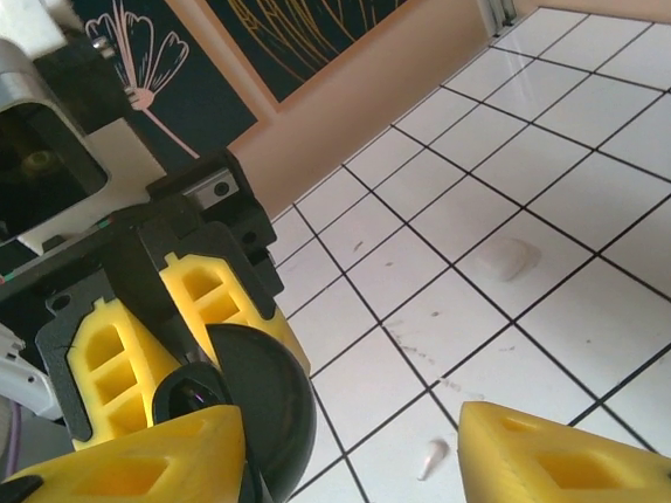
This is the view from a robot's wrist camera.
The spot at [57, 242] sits 0.157m from the camera.
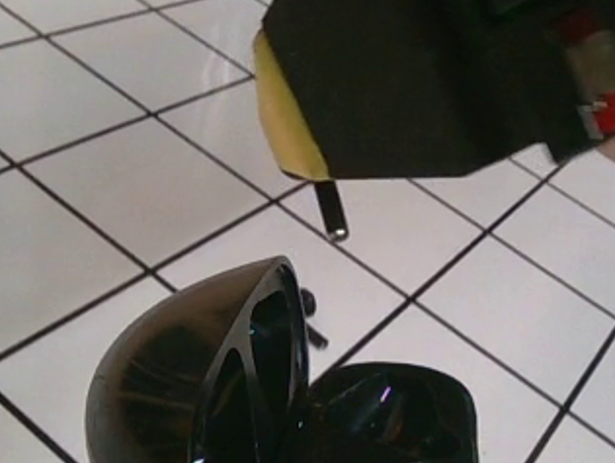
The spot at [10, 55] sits 0.499m from the camera.
